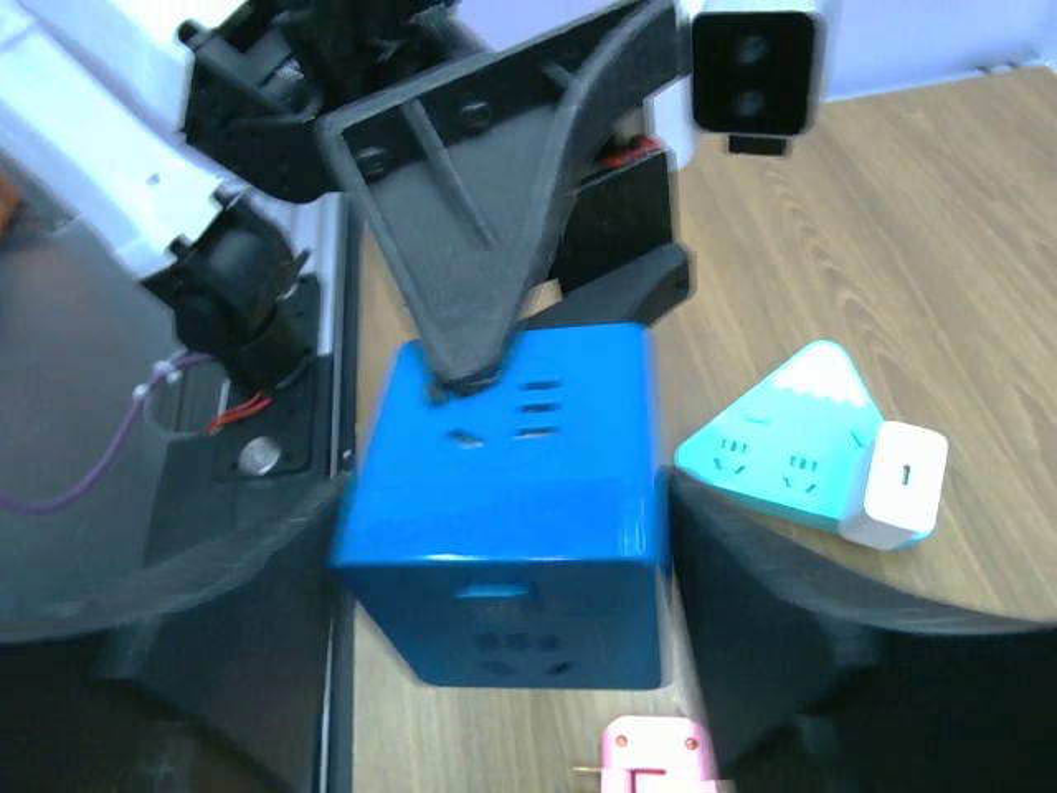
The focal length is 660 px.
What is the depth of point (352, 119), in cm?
16.2
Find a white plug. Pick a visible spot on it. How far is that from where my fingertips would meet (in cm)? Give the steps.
Where the fingertips would meet: at (508, 485), depth ≈ 14.9 cm
White plug: at (897, 491), depth ≈ 32.5 cm
Forward = object depth − fingertip depth = 32.5 − 14.9 = 17.6 cm
Right of the fingertips ≈ 18.9 cm
Down from the fingertips ≈ 2.6 cm
Total distance = √(forward² + right² + down²) = √(17.6² + 18.9² + 2.6²) = 26.0 cm
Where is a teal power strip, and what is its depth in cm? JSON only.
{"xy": [783, 450], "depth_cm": 39.9}
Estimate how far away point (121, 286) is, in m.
0.603
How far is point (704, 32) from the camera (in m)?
0.203
